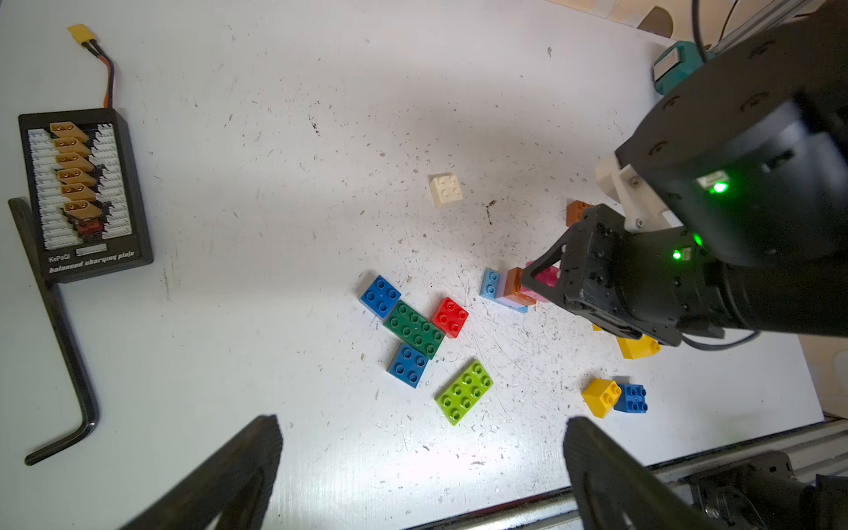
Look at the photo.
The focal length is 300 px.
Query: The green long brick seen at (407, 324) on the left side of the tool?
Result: yes
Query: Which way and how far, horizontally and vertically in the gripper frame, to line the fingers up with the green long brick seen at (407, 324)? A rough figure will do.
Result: 1 in to the left, 4 in down
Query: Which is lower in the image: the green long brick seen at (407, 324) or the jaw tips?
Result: the jaw tips
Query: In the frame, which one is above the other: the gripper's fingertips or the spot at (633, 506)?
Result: the gripper's fingertips
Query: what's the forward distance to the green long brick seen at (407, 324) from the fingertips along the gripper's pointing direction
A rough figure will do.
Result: 8 in
